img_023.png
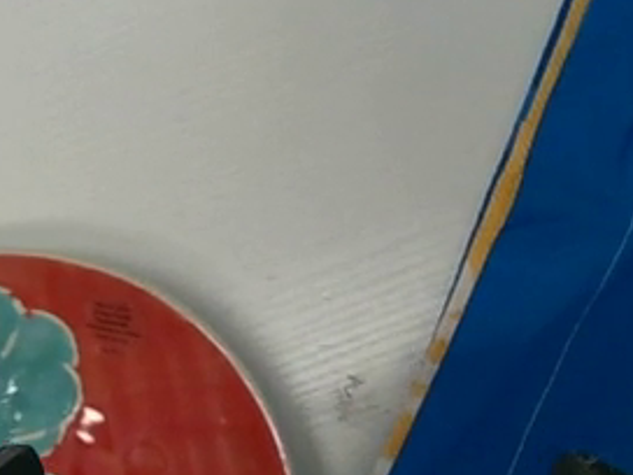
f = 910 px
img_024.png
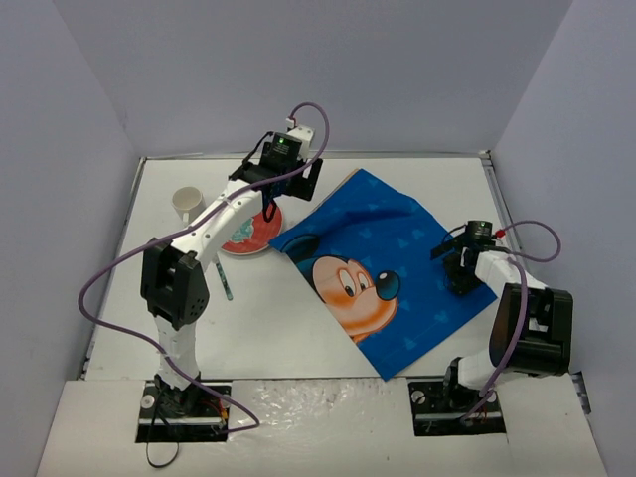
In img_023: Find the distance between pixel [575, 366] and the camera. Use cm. 31.1
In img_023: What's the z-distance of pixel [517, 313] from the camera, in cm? 31.9
